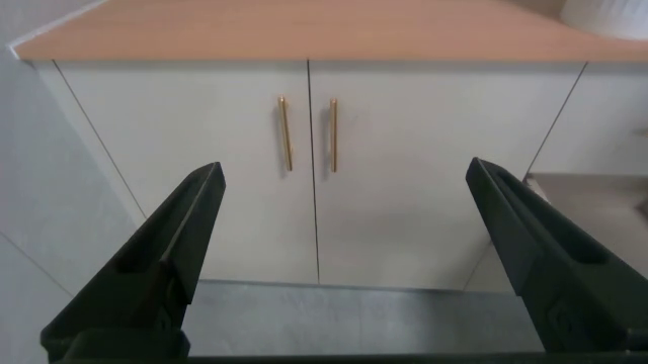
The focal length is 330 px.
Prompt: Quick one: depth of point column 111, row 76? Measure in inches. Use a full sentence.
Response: The range from the camera to point column 111, row 76 is 19.3 inches.

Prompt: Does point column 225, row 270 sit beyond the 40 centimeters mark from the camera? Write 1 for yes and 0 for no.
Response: 1

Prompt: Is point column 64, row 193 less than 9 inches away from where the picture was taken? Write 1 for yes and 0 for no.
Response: 0

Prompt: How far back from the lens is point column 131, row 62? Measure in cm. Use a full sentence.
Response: From the lens, point column 131, row 62 is about 47.4 centimeters away.

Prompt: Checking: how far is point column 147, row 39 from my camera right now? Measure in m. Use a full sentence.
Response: Measured from the camera, point column 147, row 39 is 0.480 meters away.

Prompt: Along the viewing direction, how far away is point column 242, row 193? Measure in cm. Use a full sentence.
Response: The distance between the lens and point column 242, row 193 is 66.2 centimeters.

